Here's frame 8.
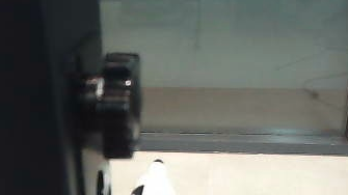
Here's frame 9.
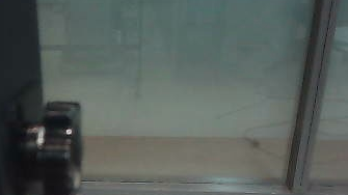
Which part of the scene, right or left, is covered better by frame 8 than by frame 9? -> Left.
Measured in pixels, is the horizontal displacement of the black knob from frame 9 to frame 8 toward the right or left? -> Right.
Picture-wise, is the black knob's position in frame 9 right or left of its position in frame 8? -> Left.
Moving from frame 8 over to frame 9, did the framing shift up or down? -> Up.
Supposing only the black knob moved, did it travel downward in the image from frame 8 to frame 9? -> Yes.
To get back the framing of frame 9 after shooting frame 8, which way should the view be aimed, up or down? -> Up.
